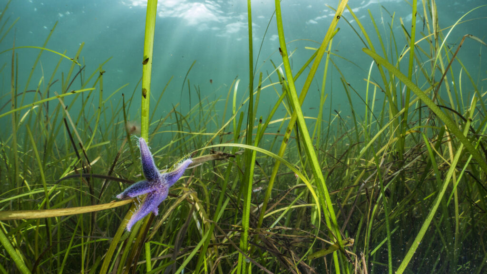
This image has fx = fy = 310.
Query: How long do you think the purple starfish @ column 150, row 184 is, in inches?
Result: roughly 3.9 inches
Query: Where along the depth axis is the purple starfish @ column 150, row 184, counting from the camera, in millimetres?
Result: roughly 336 millimetres
